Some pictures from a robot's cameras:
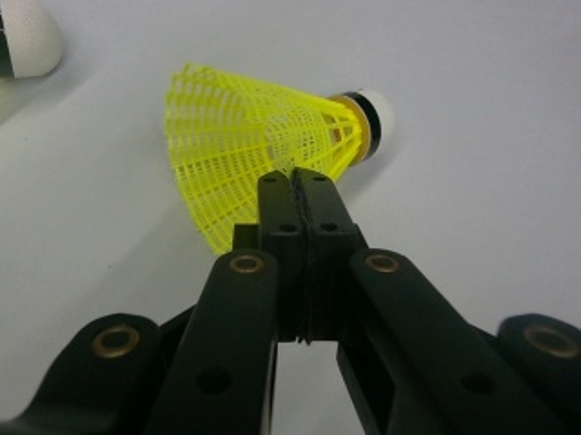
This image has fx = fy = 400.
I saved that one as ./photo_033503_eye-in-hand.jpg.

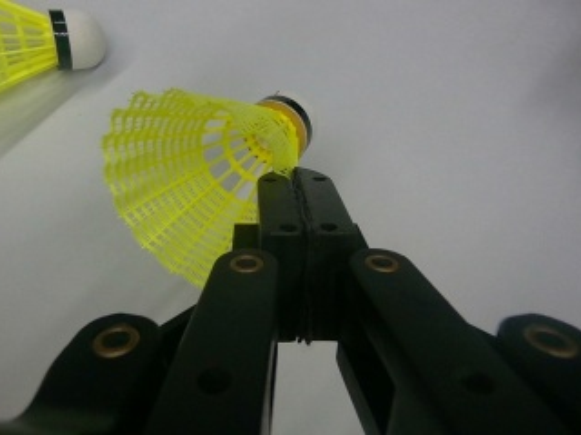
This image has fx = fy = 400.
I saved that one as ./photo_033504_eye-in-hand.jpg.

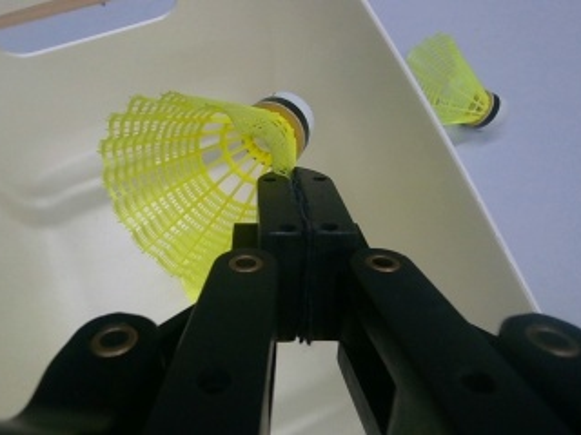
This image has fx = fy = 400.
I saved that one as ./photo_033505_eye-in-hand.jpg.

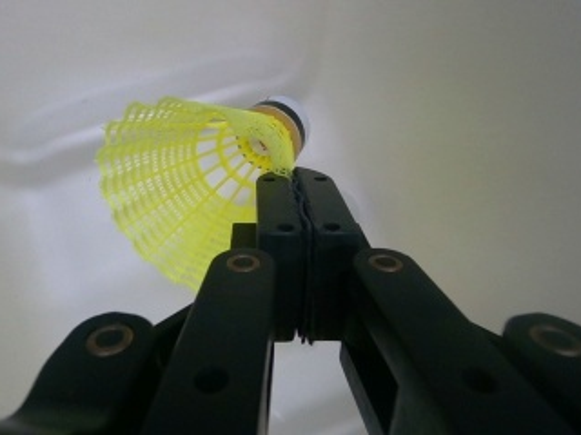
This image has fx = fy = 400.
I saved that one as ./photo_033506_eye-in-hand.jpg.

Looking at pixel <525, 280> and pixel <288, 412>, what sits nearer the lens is pixel <288, 412>.
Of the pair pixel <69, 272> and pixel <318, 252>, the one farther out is pixel <69, 272>.
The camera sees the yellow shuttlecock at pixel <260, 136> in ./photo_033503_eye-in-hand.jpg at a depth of 0.14 m.
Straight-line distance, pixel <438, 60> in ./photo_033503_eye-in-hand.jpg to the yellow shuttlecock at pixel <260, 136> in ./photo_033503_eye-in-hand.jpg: 0.10 m.
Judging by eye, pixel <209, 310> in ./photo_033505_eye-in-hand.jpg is 0.07 m from the camera.
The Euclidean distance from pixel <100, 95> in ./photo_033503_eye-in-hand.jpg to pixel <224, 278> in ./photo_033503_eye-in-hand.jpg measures 0.11 m.
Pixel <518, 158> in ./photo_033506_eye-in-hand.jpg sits 0.24 m from the camera.
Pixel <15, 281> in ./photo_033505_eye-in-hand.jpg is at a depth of 0.22 m.
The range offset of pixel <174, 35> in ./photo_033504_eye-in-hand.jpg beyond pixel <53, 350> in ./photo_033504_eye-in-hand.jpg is 0.04 m.
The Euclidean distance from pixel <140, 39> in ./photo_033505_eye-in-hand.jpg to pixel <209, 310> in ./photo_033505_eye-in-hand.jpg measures 0.18 m.
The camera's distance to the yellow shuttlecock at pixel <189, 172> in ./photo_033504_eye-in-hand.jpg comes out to 0.17 m.
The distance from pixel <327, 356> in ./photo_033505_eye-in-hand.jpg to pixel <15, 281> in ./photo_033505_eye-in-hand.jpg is 0.19 m.
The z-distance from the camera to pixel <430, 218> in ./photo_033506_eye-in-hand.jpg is 0.23 m.
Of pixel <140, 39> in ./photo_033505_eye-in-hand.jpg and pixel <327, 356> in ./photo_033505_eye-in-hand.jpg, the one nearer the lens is pixel <140, 39> in ./photo_033505_eye-in-hand.jpg.
